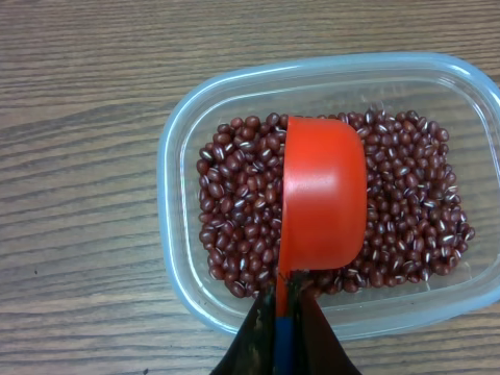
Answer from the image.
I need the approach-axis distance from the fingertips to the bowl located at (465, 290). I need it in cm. Approximately 3.8 cm.
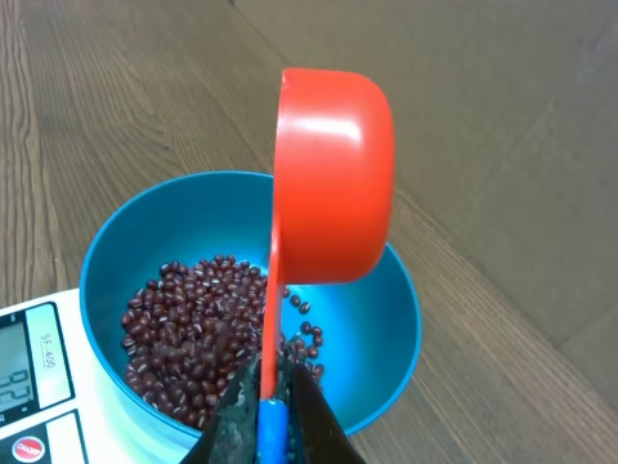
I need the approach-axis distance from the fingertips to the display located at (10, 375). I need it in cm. Approximately 10.2 cm.
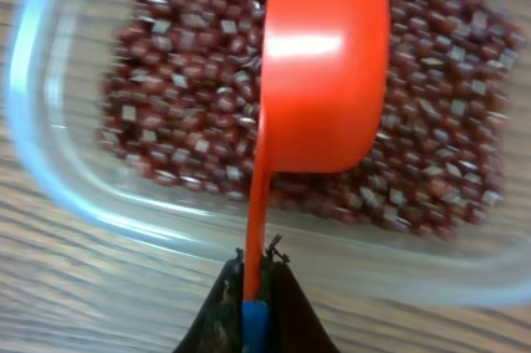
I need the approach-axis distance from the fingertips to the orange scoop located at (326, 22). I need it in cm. Approximately 2.4 cm.
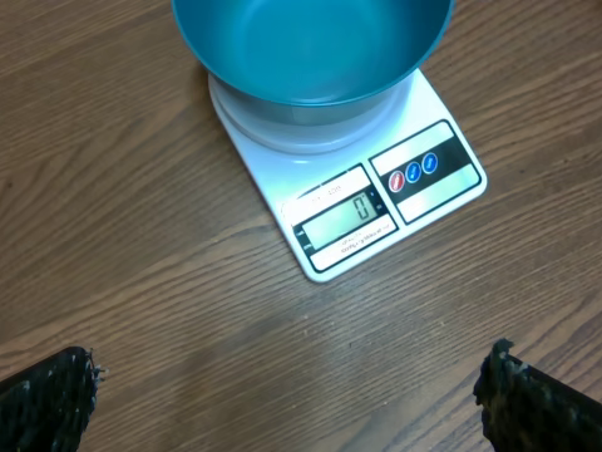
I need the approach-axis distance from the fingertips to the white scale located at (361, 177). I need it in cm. Approximately 21.0 cm.
